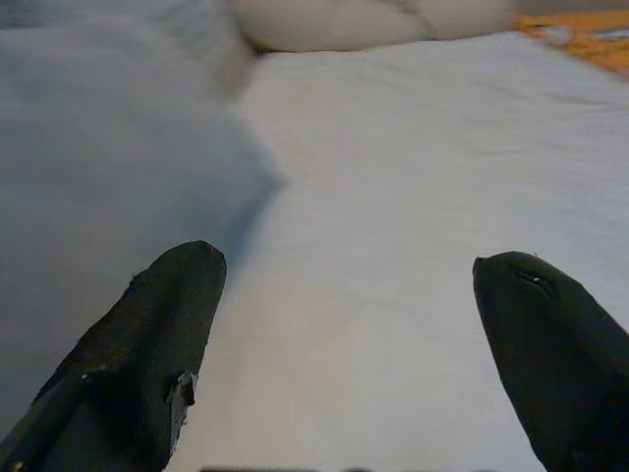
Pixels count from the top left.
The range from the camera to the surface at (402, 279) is 35.7 cm.
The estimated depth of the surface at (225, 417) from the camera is 26.6 cm.
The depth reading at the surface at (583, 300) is 7.2 cm.
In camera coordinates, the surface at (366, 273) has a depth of 36.6 cm.
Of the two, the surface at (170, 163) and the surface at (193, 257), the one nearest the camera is the surface at (193, 257).
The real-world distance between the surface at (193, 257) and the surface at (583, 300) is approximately 7.8 cm.
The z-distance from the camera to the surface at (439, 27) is 99.1 cm.
